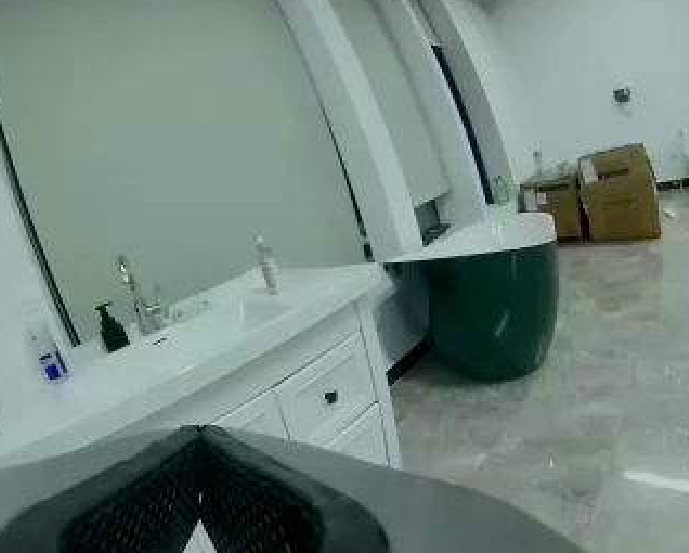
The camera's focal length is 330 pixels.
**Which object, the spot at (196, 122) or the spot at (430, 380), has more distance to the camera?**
spot at (430, 380)

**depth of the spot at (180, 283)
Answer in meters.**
1.13

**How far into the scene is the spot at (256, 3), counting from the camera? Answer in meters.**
1.42

